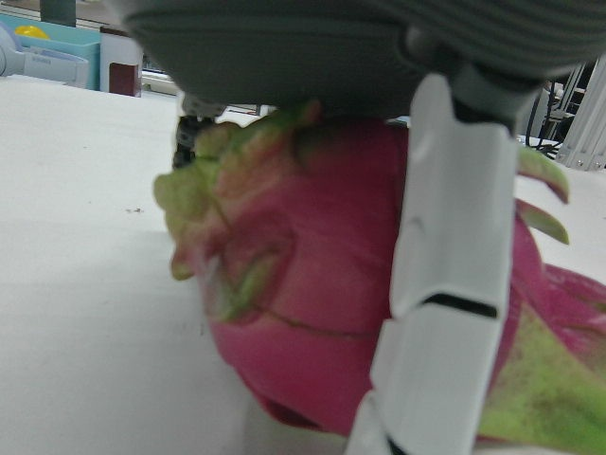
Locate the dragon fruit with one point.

<322, 312>

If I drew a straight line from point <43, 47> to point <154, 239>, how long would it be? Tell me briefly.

Straight line: 58.9 centimeters.

